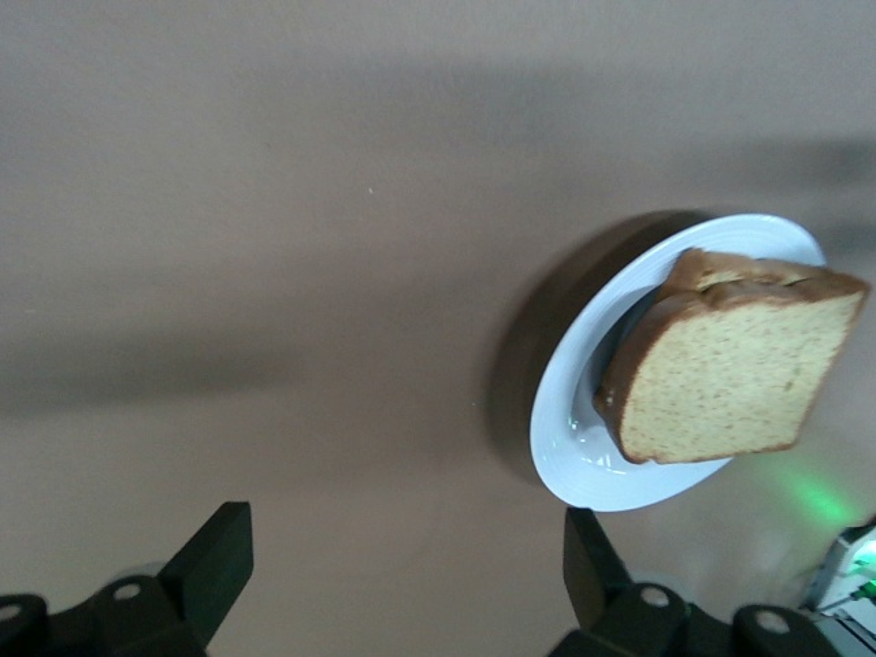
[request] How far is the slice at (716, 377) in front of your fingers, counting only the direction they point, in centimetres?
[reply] approximately 13.0 cm
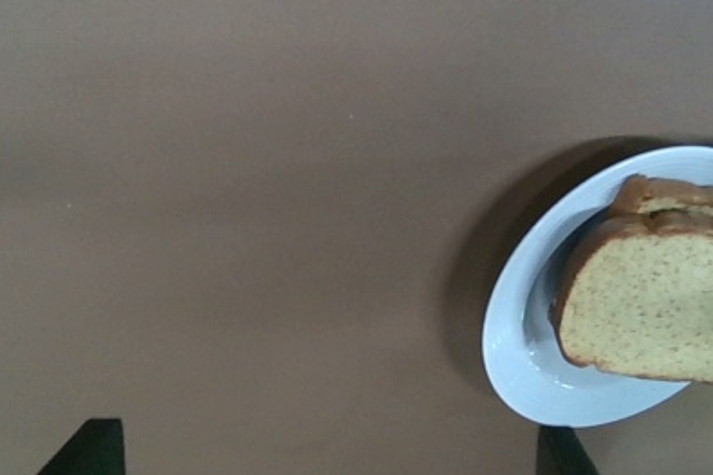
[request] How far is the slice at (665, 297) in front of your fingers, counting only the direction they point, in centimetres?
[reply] approximately 24.9 cm
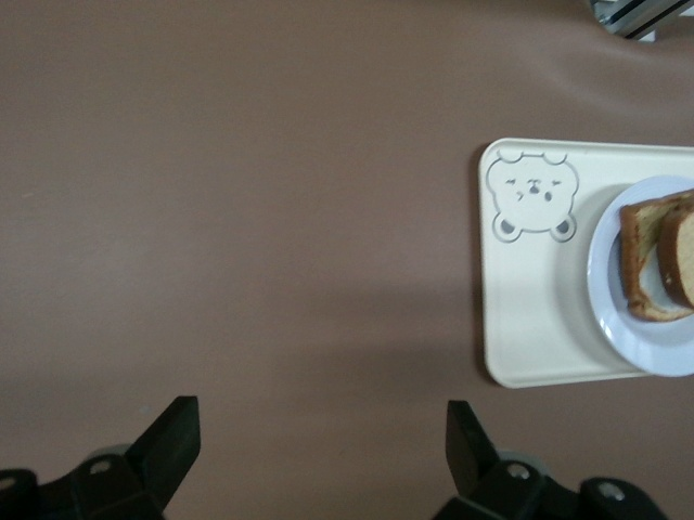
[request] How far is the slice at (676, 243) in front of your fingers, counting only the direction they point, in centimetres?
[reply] approximately 25.4 cm
